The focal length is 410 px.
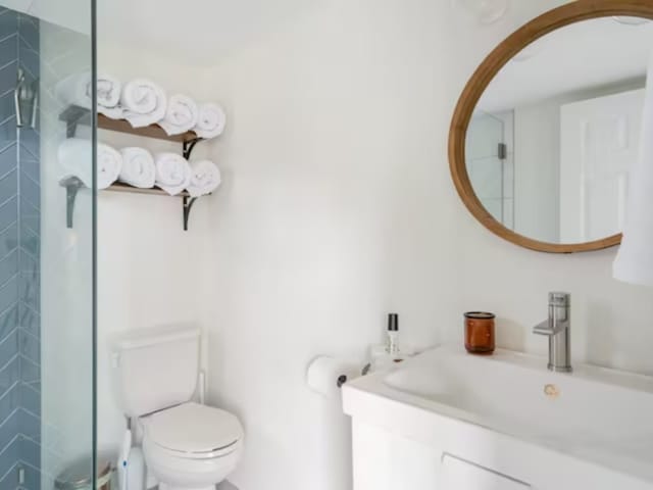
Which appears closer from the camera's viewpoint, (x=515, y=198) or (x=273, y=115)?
(x=515, y=198)

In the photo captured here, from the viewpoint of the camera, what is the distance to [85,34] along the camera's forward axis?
131cm

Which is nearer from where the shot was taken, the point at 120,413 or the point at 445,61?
the point at 445,61

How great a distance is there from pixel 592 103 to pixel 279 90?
1269 mm

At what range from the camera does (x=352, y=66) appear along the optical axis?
5.23 ft

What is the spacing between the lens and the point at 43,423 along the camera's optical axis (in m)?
1.70

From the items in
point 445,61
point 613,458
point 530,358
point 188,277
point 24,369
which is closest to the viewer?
point 613,458

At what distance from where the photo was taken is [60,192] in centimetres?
151

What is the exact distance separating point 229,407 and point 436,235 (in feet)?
4.85

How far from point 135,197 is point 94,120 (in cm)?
96

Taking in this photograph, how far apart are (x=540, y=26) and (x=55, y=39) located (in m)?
1.64

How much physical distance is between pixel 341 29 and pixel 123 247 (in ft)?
4.67

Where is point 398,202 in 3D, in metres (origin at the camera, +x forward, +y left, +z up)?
(1.45, -0.25, 0.15)

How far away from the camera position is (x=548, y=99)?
3.75ft

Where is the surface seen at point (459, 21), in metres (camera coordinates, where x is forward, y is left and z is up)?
(1.29, -0.42, 0.70)

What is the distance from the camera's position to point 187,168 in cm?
199

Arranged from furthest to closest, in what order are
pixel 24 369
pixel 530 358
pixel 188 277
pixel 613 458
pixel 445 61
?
pixel 188 277, pixel 24 369, pixel 445 61, pixel 530 358, pixel 613 458

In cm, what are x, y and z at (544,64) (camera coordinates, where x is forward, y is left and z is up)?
(114, -60, 49)

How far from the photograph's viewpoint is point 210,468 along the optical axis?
1.63m

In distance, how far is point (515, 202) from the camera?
1.19 metres

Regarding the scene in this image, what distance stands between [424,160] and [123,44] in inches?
63.4

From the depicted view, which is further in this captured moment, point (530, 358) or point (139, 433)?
point (139, 433)

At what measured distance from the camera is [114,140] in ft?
6.64
